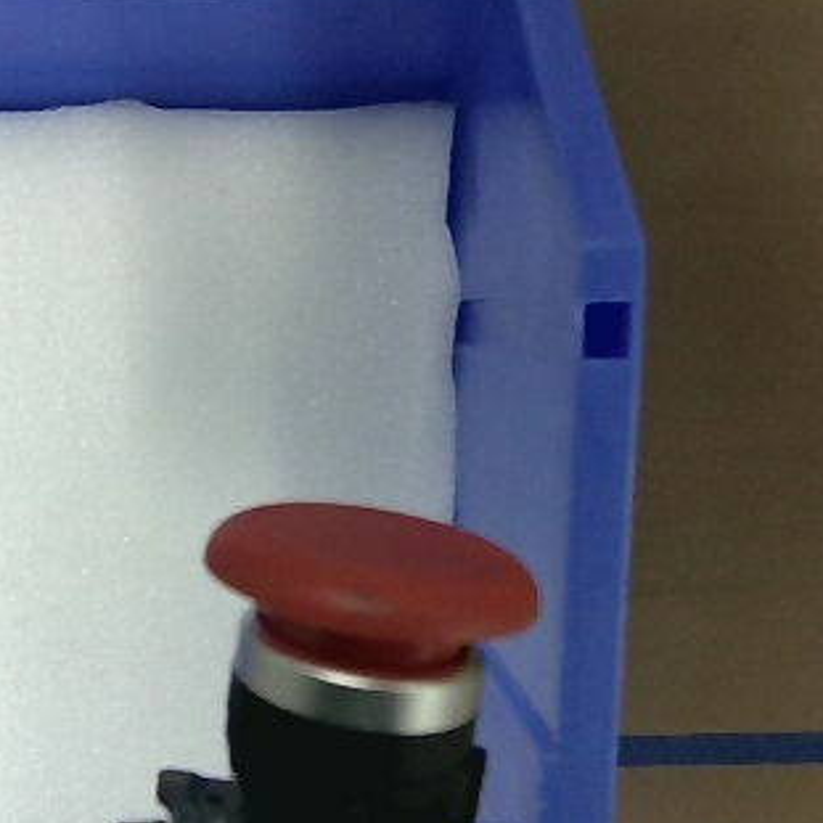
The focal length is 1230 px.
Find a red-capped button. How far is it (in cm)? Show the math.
Pixel: (355, 586)
Edges: (207, 564), (536, 618)
Size in the image = √((536 - 207)² + (618 - 564)²) = 333 px
True size ≈ 3.7 cm
Distance = focal length · true size / size in the image = 1230 · 3.7 / 333 = 13.7 cm
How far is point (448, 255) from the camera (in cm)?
32.7
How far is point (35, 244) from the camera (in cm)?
32.7
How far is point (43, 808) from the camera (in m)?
0.349
